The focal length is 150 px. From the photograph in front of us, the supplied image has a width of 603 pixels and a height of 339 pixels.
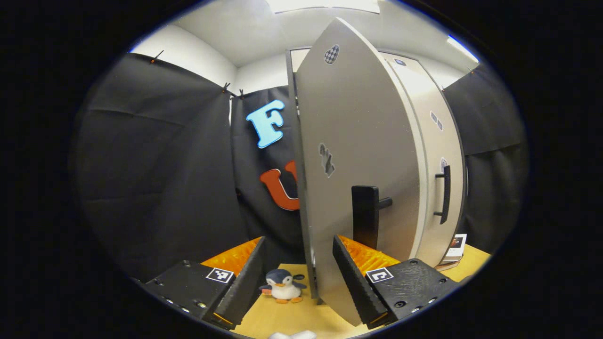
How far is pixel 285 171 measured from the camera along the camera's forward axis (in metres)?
0.937

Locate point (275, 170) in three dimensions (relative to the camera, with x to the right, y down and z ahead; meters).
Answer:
(-0.183, -0.015, 0.939)

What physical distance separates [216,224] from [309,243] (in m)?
0.613

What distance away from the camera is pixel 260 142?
0.933 meters

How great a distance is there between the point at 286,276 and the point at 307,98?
0.684 metres

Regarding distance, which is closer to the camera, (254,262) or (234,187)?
(254,262)

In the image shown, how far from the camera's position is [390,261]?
7.6cm

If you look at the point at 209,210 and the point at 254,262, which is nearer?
the point at 254,262

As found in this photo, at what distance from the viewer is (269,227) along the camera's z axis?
0.962 m

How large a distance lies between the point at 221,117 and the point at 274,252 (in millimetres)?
1134

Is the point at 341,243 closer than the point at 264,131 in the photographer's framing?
Yes

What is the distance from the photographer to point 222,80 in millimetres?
1223

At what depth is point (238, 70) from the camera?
1.399 metres

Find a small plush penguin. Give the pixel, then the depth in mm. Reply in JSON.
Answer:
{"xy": [283, 286], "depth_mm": 448}

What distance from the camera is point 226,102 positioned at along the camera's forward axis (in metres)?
0.849

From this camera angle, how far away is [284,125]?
93.1 cm

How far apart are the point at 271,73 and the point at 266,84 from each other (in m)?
0.213

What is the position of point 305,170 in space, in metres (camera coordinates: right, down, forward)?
(0.003, -0.005, 0.344)
